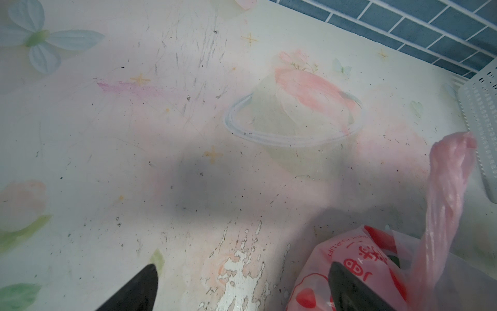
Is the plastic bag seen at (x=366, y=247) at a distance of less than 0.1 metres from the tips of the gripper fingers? No
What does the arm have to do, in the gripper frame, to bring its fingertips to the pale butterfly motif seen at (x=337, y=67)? Right by 0.195 metres, up by 0.097 metres, forward by 0.343 metres
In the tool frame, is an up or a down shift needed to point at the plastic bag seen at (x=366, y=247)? Down
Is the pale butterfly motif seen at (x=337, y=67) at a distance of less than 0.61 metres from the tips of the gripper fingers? Yes
